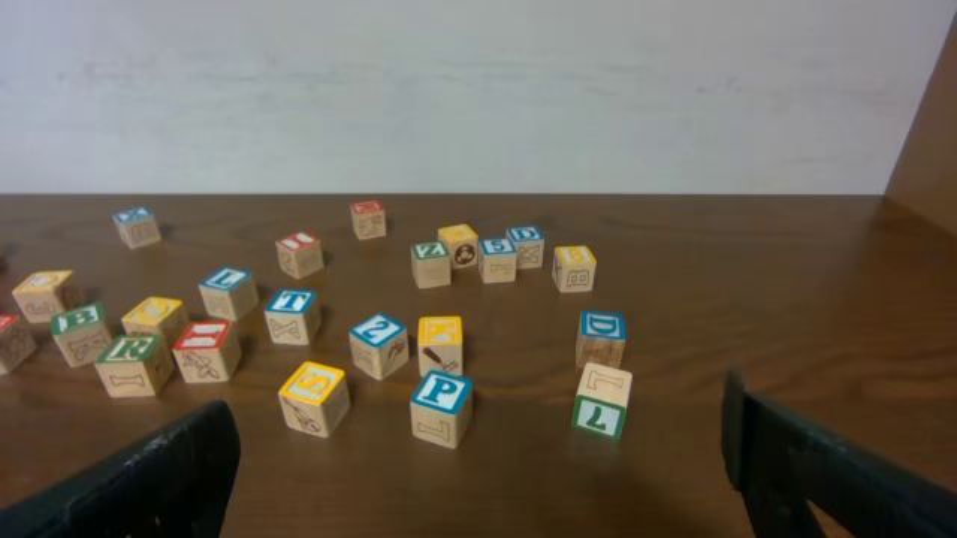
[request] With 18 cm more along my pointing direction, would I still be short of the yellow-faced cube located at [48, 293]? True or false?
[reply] true
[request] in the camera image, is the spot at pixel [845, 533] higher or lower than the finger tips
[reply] The spot at pixel [845, 533] is lower in the camera image.
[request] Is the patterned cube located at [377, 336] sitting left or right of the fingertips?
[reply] I'm going with left.
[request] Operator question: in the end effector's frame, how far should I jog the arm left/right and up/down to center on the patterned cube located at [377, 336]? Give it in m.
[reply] The sideways and vertical offset from the gripper's axis to the patterned cube located at [377, 336] is 0.067 m to the left and 0.111 m down.
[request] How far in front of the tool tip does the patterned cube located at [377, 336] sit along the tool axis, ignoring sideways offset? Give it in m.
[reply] That'd be 0.211 m.
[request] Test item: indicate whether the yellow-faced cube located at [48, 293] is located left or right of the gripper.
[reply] Going by the photo, left.
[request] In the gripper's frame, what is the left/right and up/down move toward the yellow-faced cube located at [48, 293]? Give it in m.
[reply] You'd move 0.334 m to the left and 0.104 m down.
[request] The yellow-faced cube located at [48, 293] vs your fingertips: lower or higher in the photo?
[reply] In the photo, the yellow-faced cube located at [48, 293] appears higher than the fingertips.
